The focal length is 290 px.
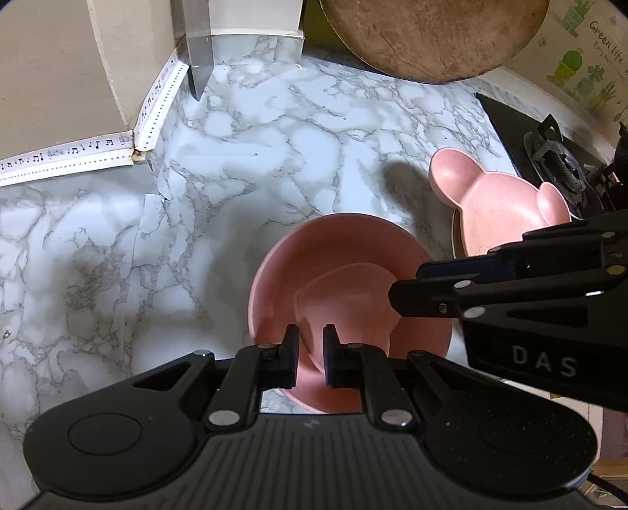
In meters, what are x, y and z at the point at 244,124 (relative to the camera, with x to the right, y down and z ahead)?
(-0.075, -0.153, 0.300)

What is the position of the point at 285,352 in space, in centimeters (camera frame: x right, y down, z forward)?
(-1.0, 3.5, 10.9)

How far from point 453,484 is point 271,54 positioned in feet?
1.49

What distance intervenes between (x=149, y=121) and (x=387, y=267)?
232mm

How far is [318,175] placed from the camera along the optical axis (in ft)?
0.94

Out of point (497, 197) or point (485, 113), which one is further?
point (485, 113)

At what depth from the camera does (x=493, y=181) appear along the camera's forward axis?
263mm

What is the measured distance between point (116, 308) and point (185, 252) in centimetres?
7.8

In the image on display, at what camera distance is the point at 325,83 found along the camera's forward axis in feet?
1.17

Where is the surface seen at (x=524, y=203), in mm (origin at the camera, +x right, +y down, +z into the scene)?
(251, -67, 276)

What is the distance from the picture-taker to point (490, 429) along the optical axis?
0.05 meters

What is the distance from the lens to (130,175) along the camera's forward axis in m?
0.21

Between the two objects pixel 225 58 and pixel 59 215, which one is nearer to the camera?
pixel 59 215

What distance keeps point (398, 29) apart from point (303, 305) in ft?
1.30

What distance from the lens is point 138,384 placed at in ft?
0.23

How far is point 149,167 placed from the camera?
0.693ft

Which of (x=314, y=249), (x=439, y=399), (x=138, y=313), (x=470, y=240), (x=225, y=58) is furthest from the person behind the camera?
(x=225, y=58)

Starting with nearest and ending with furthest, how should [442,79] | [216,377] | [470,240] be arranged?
[216,377] → [470,240] → [442,79]

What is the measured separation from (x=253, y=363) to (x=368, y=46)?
1.415 feet

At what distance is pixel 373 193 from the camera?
290 mm

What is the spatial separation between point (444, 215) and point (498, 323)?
261 millimetres

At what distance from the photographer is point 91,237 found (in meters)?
0.22
